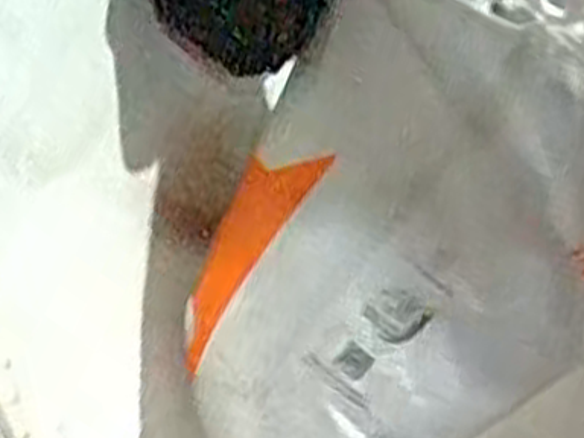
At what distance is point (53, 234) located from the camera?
0.628m

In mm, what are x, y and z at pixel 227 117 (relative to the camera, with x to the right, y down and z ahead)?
(-35, -55, 671)

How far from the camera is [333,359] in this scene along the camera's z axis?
64.7 centimetres

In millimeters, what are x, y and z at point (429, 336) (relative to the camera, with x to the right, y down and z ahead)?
(72, 62, 634)

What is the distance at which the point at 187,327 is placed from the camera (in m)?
0.704

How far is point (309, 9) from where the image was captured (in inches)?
25.21

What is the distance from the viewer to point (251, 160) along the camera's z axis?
2.210ft

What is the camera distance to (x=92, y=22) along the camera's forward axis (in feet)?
2.050

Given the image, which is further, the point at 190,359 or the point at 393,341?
the point at 190,359

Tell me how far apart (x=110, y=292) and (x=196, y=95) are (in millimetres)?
117

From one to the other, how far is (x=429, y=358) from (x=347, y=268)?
6.4 cm

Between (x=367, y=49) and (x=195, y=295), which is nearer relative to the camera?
(x=367, y=49)

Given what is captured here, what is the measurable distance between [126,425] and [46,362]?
0.084 meters

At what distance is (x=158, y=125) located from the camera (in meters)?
0.681

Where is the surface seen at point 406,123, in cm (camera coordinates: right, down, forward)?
(5.8, -4.8, 61.7)

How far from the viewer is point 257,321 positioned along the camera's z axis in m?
0.661

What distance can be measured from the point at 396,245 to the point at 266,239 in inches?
2.83

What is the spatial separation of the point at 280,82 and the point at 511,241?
5.85 inches

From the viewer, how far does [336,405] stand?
25.86 inches

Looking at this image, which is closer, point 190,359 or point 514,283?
point 514,283

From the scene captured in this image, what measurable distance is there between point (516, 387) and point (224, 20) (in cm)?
25.0
